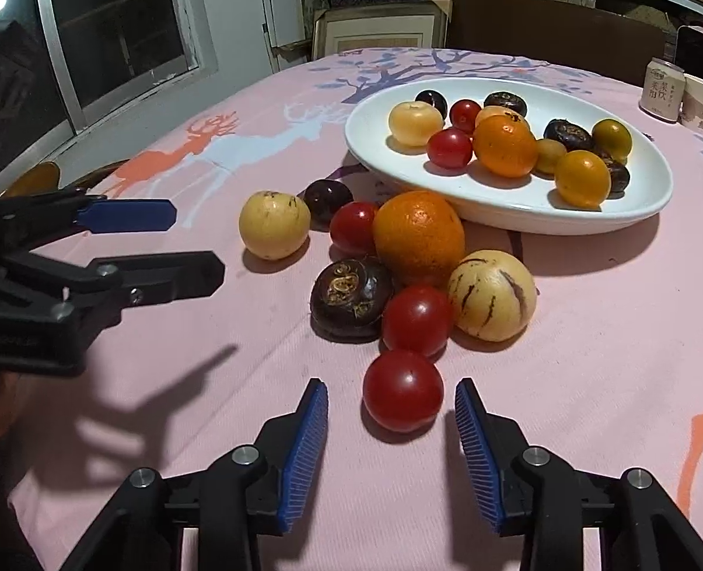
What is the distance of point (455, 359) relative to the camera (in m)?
0.15

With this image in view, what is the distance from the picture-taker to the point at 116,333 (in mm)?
188

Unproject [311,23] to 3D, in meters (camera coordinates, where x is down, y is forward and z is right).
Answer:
(-1.268, 1.401, -0.236)

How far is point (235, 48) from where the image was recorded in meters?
1.22

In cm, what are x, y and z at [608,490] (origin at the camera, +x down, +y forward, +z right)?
(4.8, 5.8, 5.9)

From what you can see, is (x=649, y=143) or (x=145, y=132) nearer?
(x=649, y=143)

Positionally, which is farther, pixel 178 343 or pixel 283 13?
pixel 283 13

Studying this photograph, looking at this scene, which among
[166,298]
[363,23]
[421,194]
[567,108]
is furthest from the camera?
[363,23]

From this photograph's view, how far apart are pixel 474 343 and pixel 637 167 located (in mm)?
222

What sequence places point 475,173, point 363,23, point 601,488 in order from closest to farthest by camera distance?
point 601,488 → point 475,173 → point 363,23

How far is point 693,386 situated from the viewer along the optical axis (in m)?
0.11

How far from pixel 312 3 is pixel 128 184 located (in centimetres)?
161.8

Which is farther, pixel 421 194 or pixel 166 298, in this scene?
pixel 421 194

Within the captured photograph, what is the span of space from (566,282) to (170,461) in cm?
21.3

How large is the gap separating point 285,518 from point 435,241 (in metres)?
0.12

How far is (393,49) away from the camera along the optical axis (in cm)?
63.8

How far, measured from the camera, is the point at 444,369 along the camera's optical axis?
0.475 ft

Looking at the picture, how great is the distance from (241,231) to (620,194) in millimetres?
253

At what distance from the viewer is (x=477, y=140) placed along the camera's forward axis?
21.5 centimetres

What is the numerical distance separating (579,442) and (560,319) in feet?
0.21

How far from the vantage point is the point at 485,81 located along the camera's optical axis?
31.6 cm

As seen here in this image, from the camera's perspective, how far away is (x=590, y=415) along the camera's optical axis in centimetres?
11.5

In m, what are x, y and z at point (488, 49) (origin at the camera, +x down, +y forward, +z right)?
(-0.910, 1.083, 0.488)
